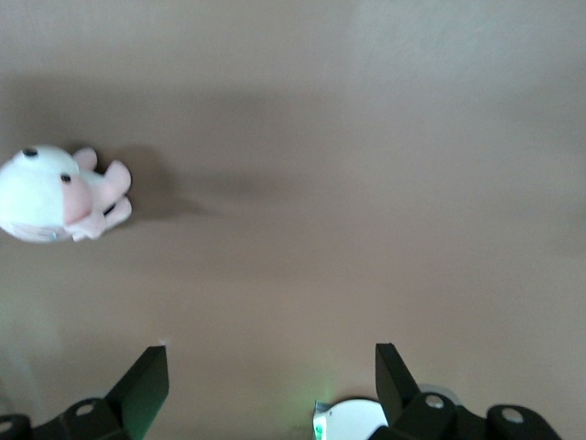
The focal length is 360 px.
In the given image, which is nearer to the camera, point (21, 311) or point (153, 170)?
point (153, 170)

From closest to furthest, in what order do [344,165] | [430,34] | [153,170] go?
[430,34], [344,165], [153,170]

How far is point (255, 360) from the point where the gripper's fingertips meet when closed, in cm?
54.0

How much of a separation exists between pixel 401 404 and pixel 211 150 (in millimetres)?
449

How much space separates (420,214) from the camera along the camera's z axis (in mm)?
508

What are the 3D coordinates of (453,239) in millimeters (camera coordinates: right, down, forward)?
(233, 27, 518)

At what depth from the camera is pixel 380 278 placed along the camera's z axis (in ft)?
1.832

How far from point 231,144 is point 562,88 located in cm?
42.2

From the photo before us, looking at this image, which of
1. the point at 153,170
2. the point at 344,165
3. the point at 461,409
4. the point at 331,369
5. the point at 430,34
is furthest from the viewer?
the point at 331,369

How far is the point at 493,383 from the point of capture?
2.033ft

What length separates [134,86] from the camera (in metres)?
0.479

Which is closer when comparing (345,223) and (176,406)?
(345,223)

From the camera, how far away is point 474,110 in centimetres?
44.4

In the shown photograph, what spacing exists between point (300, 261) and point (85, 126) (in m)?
0.375

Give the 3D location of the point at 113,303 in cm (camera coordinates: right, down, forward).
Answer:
(-33.2, 15.0, 64.3)

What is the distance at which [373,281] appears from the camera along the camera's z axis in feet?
1.845

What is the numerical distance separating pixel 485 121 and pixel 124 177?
50.1cm

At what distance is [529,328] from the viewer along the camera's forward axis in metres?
0.565

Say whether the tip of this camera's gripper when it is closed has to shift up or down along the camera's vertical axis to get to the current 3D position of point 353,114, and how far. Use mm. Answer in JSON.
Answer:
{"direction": "up", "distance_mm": 200}

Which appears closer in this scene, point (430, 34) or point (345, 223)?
point (430, 34)

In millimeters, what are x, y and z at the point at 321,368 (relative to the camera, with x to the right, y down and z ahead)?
(49, 270, 650)

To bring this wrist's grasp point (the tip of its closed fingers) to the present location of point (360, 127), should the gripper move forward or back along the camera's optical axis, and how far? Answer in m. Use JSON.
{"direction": "forward", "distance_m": 0.305}

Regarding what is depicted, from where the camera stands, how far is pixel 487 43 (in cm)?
41.3

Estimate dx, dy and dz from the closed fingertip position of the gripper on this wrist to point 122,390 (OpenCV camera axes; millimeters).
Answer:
(-46, -5, -49)

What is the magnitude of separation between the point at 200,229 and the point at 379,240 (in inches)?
10.94

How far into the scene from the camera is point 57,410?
2.603 ft

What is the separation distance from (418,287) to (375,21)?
0.382 metres
